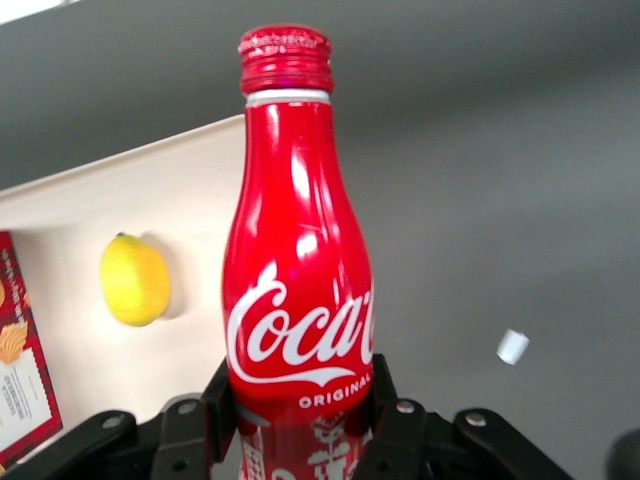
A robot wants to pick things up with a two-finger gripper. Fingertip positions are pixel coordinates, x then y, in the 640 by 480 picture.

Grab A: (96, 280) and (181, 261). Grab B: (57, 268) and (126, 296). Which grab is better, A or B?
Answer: A

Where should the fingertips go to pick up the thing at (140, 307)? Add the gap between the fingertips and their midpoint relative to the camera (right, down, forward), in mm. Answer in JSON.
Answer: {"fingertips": [[100, 289], [180, 267]], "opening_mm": 78, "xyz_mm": [-167, 35, 348]}

